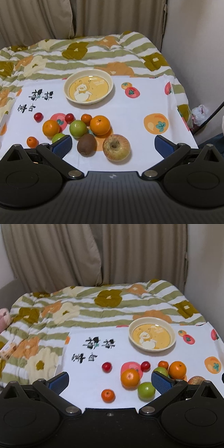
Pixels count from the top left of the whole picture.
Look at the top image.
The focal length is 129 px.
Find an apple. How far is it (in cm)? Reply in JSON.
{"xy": [116, 147], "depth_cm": 30.9}
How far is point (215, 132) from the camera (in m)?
0.64
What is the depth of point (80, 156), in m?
0.34
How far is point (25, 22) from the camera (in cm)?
106.9
